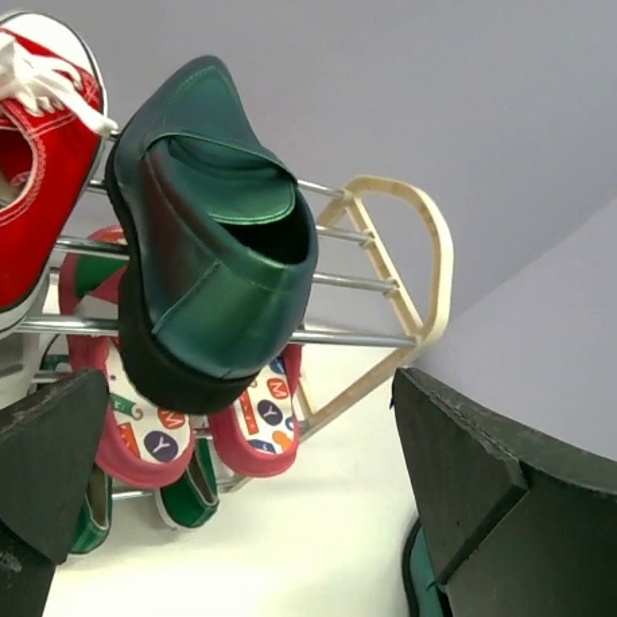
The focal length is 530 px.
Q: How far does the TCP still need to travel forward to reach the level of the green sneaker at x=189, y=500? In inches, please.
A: approx. 4.5 in
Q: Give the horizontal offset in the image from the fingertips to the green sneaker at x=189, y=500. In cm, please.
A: left by 7.7 cm
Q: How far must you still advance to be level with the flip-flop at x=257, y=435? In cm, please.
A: approx. 12.6 cm
